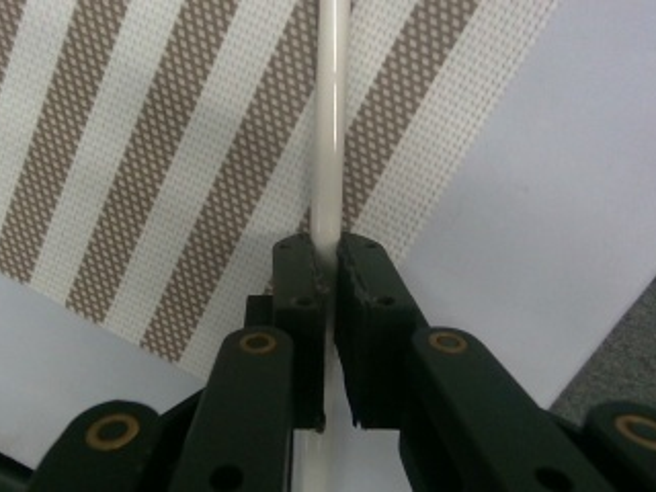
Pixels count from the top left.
The distance between the lens and the single white chopstick at (326, 132) is 9.8 cm.
The distance between the lens and the brown-striped placemat at (105, 154) is 10.3 cm.
The distance between the lens and point (583, 167) is 10.5 cm.
The distance between the lens and point (156, 64) is 9.8 cm.
The distance between the lens and point (298, 335) is 7.4 cm.
